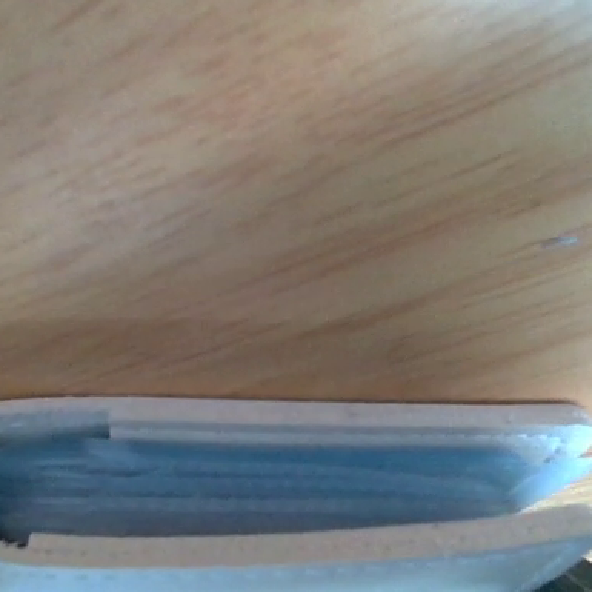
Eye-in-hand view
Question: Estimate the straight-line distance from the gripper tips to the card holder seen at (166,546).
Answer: 38mm.

